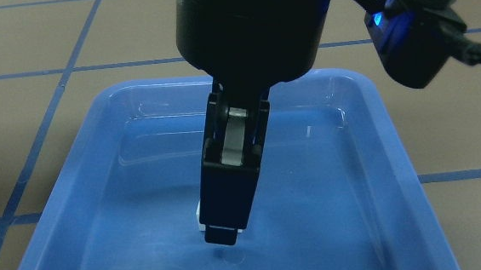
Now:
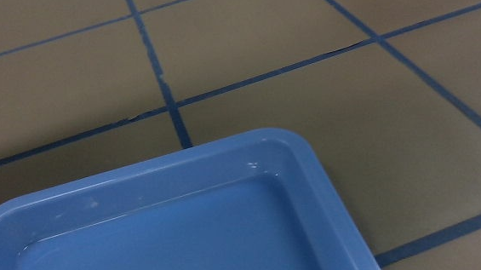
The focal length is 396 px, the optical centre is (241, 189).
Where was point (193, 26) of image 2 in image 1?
out of view
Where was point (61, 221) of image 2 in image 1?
[166, 107]
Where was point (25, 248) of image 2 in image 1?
[134, 120]
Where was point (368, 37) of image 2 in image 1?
hidden
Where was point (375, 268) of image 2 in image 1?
[408, 168]
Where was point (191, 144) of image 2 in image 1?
hidden
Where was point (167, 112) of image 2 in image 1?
hidden
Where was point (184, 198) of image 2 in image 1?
hidden
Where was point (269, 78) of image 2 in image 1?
[351, 45]
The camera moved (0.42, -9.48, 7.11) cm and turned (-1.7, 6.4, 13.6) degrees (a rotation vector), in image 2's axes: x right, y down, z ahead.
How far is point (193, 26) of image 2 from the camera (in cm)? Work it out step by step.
In image 1: out of view, so can't triangulate
Depth by eye ≈ 52.0 cm
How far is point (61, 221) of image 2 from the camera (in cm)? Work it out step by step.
In image 1: (166, 107)
Lens distortion: small
Corrected for the turn = (166, 107) rotated by (1.7, -6.4, -13.6) degrees = (99, 118)
Disparity in y = 118 - 221 = -103 px
Pixels from centre = 118 - 189 = -71 px
Depth = (focal length × move down - pixels from centre × move ahead) / disparity = (396 × (-9.48) - (-71) × 7.11) / (-103) = (-3754.08 - (-504.81)) / (-103) = -3249.27 / (-103) = 31.5 cm
